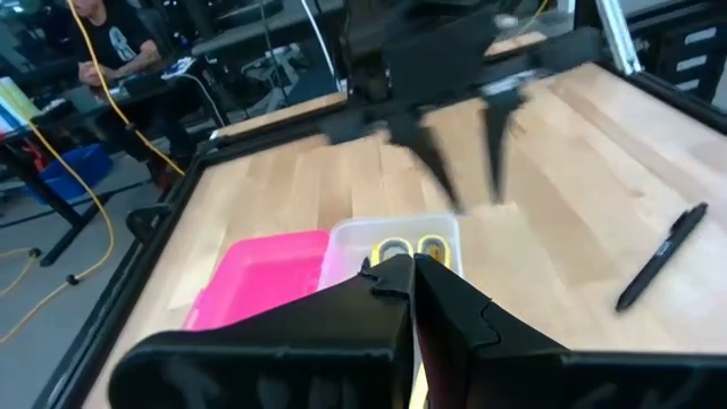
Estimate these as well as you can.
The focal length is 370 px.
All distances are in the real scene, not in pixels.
What's the length of the vector from the spot at pixel (368,27) to the spot at pixel (671,331)? Tell me briefly.
Answer: Around 12.0 in.
How much is the distance from the spot at pixel (134,117) to the spot at pixel (42,167)? Tell me briefly.
Answer: About 75.1 in, straight-line.
What's the z-distance of the spot at pixel (42,167) from the camera? Tell me briefly.
Answer: Maybe 119.9 in.
If you measured straight from the spot at pixel (609,242) to the spot at pixel (487,94) with a ruler, what would you get? Tell me briefly.
Answer: ~8.1 in
Depth reading at the spot at pixel (134,117)? Tell me briefly.
Answer: It's 74.5 in away.
Of the two, the spot at pixel (653,92) and the spot at pixel (671,331), which is closest to the camera? Tell me briefly.
Answer: The spot at pixel (671,331) is closer to the camera.
